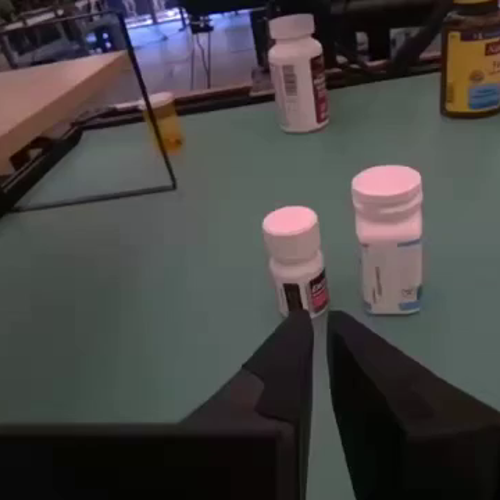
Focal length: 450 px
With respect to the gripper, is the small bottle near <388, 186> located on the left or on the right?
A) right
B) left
A) right

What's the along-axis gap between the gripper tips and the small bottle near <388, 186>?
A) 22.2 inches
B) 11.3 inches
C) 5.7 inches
C) 5.7 inches

